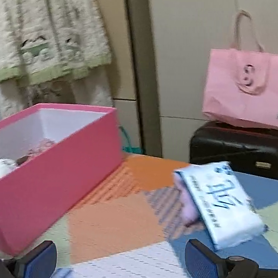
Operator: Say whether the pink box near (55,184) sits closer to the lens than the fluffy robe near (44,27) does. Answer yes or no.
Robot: yes
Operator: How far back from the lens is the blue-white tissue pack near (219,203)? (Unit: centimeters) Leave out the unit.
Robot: 34.5
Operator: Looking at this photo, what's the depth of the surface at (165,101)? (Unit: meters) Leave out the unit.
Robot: 1.227
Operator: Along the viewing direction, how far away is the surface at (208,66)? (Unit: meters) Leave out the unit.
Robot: 1.005
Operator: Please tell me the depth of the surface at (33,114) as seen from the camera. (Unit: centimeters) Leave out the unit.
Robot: 58.0
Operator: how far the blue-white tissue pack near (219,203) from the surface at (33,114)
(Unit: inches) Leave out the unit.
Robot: 16.8
